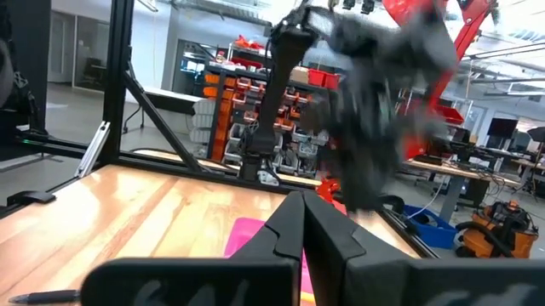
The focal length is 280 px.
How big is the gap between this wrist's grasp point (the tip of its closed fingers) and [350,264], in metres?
0.055

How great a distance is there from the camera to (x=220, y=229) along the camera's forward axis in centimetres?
50.7

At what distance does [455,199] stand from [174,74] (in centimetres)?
448.9

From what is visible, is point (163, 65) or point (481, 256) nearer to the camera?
point (481, 256)

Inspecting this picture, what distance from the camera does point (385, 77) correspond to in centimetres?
30.9

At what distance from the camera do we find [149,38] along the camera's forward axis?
178.85 inches

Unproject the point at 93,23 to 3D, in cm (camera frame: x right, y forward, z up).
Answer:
(-291.3, 438.6, 211.0)

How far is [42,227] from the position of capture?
1.334 feet

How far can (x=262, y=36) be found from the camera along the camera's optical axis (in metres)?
4.738

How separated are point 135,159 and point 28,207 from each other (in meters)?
0.296

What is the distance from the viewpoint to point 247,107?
2.412m

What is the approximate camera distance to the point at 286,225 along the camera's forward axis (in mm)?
73

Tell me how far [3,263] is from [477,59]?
5.765 meters

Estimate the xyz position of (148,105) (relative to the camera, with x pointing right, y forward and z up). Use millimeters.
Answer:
(-313, 684, 121)

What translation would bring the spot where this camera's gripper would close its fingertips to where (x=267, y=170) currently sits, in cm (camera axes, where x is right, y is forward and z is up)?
(-2.8, 68.2, -2.8)

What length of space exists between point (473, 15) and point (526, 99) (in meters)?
5.619

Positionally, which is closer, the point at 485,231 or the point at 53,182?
the point at 53,182

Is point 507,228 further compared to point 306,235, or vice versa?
point 507,228

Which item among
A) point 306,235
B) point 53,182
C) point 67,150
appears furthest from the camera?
point 67,150

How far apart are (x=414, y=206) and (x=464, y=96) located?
290.9 centimetres

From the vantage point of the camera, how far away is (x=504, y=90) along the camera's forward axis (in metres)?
4.530

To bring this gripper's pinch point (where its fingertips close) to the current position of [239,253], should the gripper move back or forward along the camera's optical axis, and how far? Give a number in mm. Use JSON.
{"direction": "back", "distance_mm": 49}

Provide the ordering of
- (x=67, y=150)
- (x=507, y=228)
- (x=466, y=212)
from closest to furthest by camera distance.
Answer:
(x=67, y=150) < (x=507, y=228) < (x=466, y=212)

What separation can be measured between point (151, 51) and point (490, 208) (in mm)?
5032

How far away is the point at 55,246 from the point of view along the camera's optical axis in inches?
14.63

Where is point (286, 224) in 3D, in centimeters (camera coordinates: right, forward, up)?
(0.3, 7.4, -1.9)

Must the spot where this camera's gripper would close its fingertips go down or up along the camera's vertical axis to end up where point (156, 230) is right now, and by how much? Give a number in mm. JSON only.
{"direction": "down", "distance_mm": 110}
